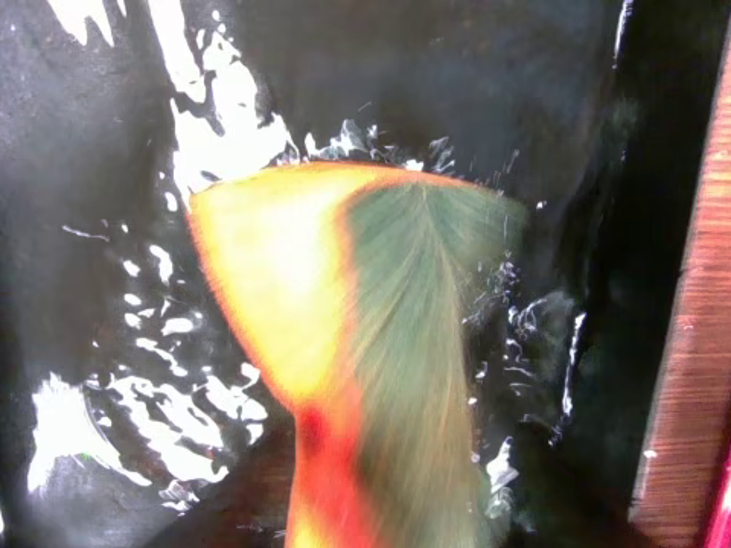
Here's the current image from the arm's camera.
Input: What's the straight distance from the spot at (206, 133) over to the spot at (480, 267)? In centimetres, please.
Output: 8.5 centimetres.
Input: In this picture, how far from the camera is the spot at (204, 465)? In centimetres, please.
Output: 15.9 centimetres.
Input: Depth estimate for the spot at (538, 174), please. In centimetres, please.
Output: 14.2 centimetres.
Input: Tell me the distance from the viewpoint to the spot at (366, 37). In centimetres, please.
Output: 13.0 centimetres.
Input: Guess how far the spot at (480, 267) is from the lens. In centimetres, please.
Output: 14.7 centimetres.
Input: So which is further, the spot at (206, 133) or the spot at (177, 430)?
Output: The spot at (177, 430).
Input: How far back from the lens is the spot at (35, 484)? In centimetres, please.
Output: 15.6 centimetres.
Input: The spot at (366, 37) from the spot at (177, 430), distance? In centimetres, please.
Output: 12.7 centimetres.
